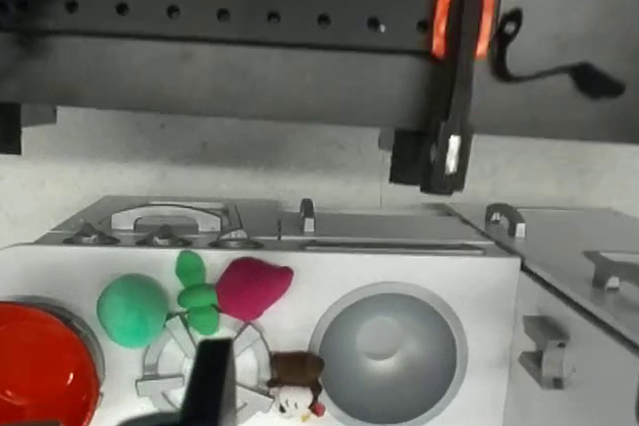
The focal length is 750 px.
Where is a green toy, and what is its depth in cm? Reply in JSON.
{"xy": [131, 304], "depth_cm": 69.2}
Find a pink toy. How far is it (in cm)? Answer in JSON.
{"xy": [254, 281], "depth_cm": 70.9}
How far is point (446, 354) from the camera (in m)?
0.760
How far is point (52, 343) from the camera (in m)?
0.729
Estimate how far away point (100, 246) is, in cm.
74.8
